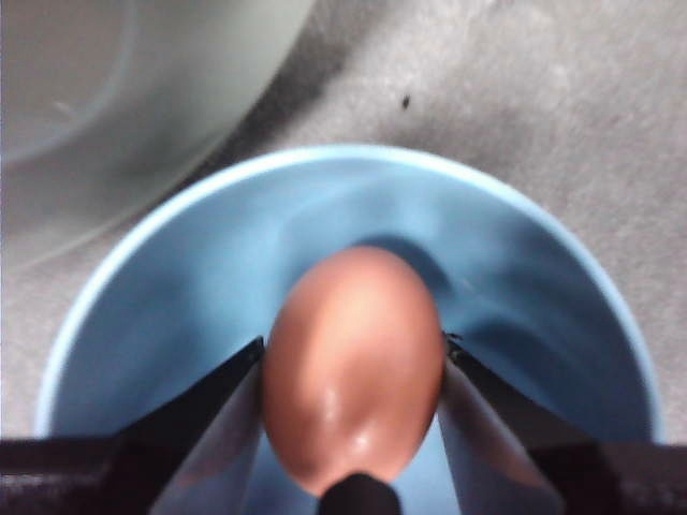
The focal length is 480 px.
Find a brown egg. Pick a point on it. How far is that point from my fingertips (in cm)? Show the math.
Where the fingertips would meet: at (351, 349), depth: about 13.4 cm
Brown egg: at (354, 362), depth: about 10.1 cm
Ahead = object depth - fingertip depth = 10.1 - 13.4 = -3.3 cm
Right of the fingertips: about 0.1 cm
Down from the fingertips: about -0.4 cm
Distance = sqrt(ahead^2 + right^2 + down^2) = sqrt((-3.3)^2 + 0.1^2 + (-0.4)^2) = 3.3 cm
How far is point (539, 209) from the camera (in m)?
0.094
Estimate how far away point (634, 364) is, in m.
0.095
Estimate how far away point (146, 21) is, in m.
0.141
